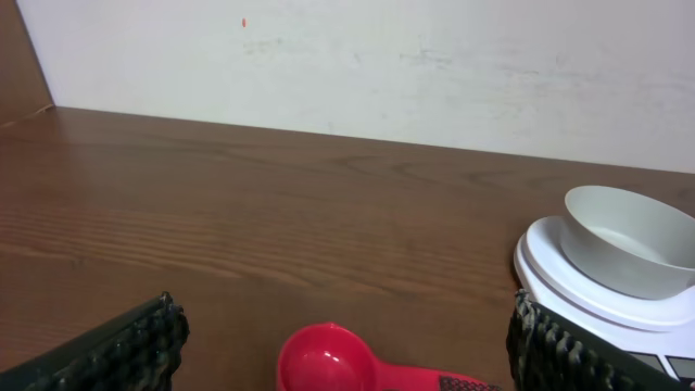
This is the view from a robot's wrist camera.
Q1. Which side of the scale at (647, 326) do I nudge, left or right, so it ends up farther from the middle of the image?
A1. left

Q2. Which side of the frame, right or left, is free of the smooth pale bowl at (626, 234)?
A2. left

